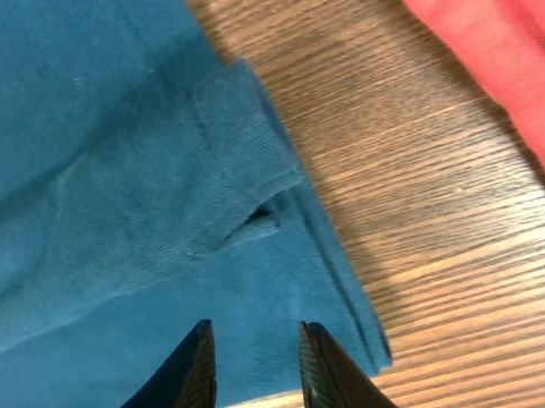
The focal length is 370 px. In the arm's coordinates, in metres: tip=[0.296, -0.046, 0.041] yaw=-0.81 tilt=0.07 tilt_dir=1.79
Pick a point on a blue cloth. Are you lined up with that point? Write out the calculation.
Blue cloth: at (116, 220)
Where the gripper would land: (273, 245)
Gap right in the image ~ -0.058 m
Gap up in the image ~ 0.010 m
Image right, in the arm's axes = (cos(yaw), sin(yaw)) = (cos(-0.81), sin(-0.81)) = (0.689, -0.724)
Image up, in the arm's axes = (-sin(yaw), cos(yaw)) = (0.724, 0.689)
Move = gap right * image right + gap up * image up = -0.058 * (0.689, -0.724) + 0.010 * (0.724, 0.689) = (-0.033, 0.049) m
Target = tip + move = (0.296, -0.046) + (-0.033, 0.049) = (0.263, 0.003) m
Length of the move = sqrt((-0.033)**2 + 0.049**2) = 0.059 m
Lined up (within 0.02 m)? 0.059 >= 0.02, so no
